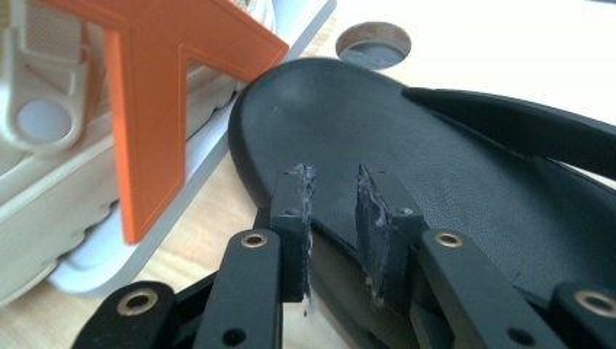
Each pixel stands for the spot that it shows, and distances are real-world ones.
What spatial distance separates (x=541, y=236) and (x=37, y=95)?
0.190 m

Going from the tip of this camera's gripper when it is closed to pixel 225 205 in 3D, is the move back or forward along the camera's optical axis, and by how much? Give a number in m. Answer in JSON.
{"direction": "forward", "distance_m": 0.051}

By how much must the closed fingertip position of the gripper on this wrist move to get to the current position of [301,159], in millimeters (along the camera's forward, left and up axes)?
(43, 12, 14)

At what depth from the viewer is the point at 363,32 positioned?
8.98 inches

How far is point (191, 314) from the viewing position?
6.4 cm

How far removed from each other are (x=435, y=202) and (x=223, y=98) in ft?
0.411

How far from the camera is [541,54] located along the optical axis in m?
0.188

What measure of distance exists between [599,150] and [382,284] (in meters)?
0.095

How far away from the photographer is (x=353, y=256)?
9.1 centimetres

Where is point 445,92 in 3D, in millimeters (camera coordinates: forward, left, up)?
(162, -71, 42)

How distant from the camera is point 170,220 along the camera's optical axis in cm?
15.9

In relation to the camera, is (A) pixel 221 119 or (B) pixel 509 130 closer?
(B) pixel 509 130

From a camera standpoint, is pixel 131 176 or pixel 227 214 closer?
pixel 131 176

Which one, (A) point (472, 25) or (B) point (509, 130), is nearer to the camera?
(B) point (509, 130)

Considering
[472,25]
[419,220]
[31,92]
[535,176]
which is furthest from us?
[472,25]

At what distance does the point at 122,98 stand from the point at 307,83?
0.097 metres

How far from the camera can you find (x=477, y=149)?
152mm

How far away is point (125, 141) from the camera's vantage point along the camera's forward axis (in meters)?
0.120

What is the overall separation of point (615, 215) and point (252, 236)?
0.129m

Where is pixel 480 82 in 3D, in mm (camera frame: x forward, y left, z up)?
(183, -101, 54)

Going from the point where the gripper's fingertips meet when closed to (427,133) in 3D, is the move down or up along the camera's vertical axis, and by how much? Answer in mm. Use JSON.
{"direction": "up", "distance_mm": 28}

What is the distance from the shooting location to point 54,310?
0.147 meters

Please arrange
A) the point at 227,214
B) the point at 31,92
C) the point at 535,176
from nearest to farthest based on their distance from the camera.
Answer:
1. the point at 31,92
2. the point at 535,176
3. the point at 227,214

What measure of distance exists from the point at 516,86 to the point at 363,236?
0.150 m

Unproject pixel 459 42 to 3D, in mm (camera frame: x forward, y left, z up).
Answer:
(201, -98, 84)

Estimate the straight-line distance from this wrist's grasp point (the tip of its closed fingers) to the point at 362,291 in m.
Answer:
0.036

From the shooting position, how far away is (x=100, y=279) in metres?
0.139
